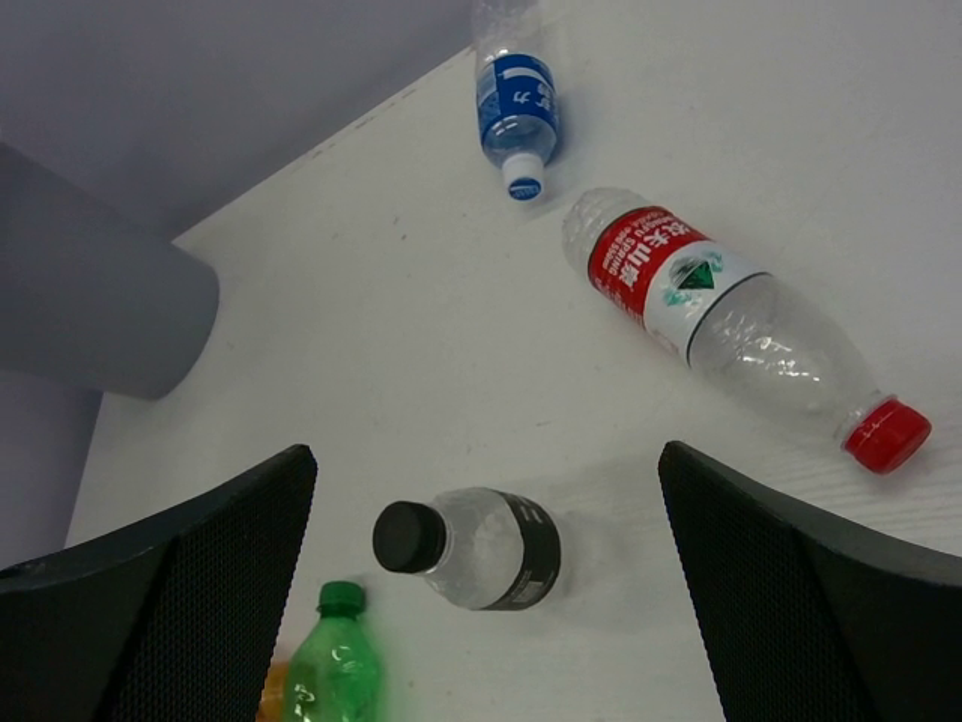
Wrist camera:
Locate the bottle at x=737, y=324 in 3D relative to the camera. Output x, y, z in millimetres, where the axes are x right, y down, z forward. (121, -23, 291)
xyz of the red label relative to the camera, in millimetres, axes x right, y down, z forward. (83, -73, 333)
